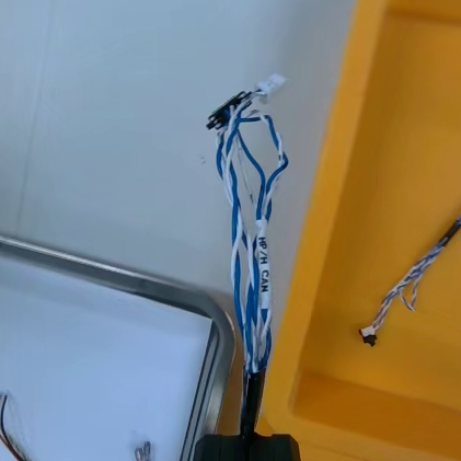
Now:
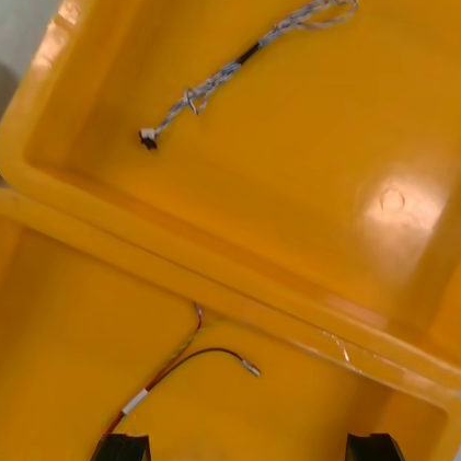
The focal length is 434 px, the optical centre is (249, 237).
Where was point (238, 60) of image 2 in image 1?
[440, 243]
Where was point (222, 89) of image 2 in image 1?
[429, 272]
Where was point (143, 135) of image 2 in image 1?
[365, 334]
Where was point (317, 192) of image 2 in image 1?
out of view
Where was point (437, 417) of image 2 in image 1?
out of view
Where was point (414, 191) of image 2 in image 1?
out of view
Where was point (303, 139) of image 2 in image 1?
out of view
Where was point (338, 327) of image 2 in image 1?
out of view
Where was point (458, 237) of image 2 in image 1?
out of view
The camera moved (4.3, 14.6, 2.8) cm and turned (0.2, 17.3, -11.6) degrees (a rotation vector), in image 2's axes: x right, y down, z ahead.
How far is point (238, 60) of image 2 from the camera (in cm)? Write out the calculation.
Match in image 1: (440, 243)
Lens distortion: small
With the camera's turn undone = (440, 243) rotated by (-0.2, -17.3, 11.6) degrees = (294, 267)
Shift in y = 267 − 60 = 207 px
Pixels from centre = 267 − 237 = 30 px
Depth = (focal length × move down − pixels from centre × move ahead) ÷ shift = (434 × 14.6 − 30 × 2.8) ÷ 207 = (6336.4 − 84) ÷ 207 = 6252.4 ÷ 207 = 30.2 cm
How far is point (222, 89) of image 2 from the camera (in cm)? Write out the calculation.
Match in image 1: (429, 272)
Lens distortion: small
With the camera's turn undone = (429, 272) rotated by (-0.2, -17.3, 11.6) degrees = (280, 291)
Shift in y = 291 − 89 = 202 px
Pixels from centre = 291 − 237 = 54 px
Depth = (focal length × move down − pixels from centre × move ahead) ÷ shift = (434 × 14.6 − 54 × 2.8) ÷ 202 = (6336.4 − 151.2) ÷ 202 = 6185.2 ÷ 202 = 30.6 cm
